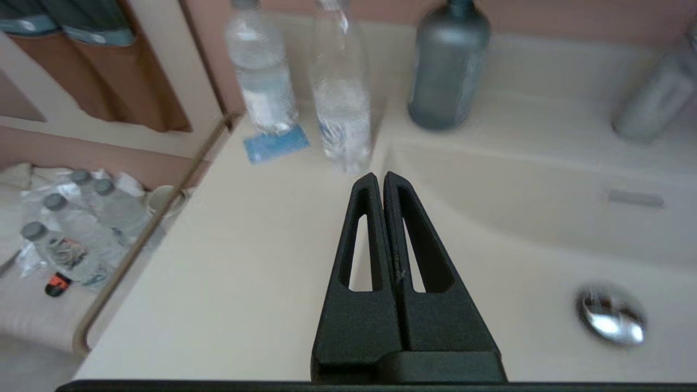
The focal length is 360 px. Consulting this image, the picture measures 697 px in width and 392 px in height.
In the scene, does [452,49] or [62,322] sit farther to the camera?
[62,322]

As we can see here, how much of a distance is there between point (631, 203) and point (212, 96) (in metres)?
0.65

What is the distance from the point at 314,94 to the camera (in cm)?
40.2

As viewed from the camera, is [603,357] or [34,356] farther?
[34,356]

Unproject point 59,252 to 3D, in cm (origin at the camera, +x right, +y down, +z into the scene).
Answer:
(-62.7, 11.3, 76.4)

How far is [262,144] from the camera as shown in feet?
1.69

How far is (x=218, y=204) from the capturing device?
453 millimetres

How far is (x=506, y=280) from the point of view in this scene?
0.44m

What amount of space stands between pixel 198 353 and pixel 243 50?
1.112 ft

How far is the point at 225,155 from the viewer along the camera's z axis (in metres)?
0.50

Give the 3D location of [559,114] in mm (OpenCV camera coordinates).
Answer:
(273, -111, 448)

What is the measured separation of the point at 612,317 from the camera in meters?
0.40

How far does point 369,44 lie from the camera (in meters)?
0.47

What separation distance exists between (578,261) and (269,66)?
1.542 ft

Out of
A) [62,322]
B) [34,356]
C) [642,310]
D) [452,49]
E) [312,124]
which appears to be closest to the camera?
[452,49]

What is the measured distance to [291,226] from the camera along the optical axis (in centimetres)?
42.9

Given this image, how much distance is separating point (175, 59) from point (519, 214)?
58.2cm

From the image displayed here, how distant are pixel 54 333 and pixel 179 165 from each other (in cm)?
44.7

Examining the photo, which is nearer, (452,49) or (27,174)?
(452,49)

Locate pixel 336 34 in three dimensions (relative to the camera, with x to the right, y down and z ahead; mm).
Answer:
(-10, -162, 341)

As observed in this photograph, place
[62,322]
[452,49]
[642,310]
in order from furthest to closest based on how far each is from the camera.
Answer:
[62,322], [642,310], [452,49]

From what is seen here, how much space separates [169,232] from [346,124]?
0.822ft

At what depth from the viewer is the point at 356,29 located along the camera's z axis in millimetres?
347
